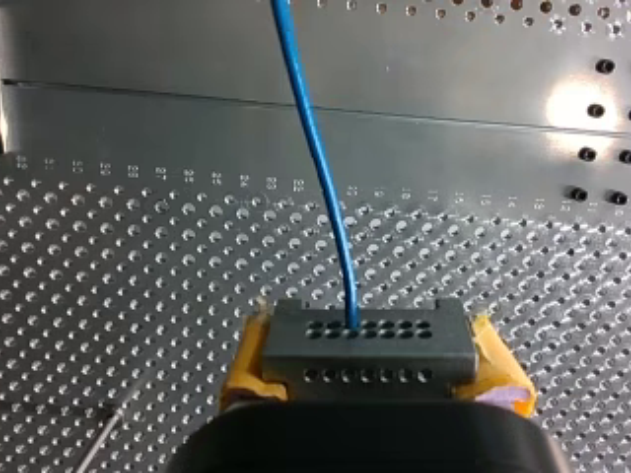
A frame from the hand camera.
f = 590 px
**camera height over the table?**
About 17.0 inches.

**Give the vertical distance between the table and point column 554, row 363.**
About 0.0 inches.

